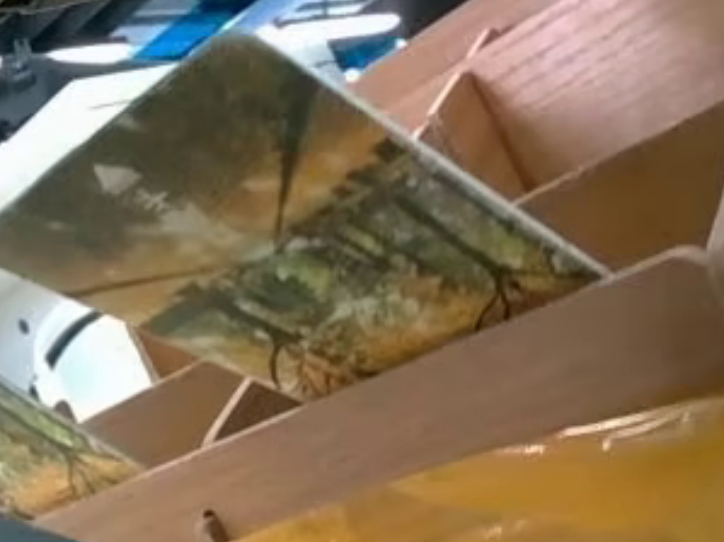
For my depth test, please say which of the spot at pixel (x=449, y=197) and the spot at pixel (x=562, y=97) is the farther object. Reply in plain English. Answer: When the spot at pixel (x=449, y=197) and the spot at pixel (x=562, y=97) are compared by camera distance, the farther is the spot at pixel (x=562, y=97).
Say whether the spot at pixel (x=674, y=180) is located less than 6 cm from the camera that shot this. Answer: Nope.
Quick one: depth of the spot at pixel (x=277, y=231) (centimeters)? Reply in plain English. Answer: As far as I can tell, the spot at pixel (x=277, y=231) is 10.4 cm from the camera.
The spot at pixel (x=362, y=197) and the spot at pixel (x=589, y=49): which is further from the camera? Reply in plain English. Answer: Of the spot at pixel (x=362, y=197) and the spot at pixel (x=589, y=49), the camera is farther from the spot at pixel (x=589, y=49).
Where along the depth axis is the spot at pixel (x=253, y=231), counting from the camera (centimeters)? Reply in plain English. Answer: The distance between the lens and the spot at pixel (x=253, y=231) is 10.5 cm.
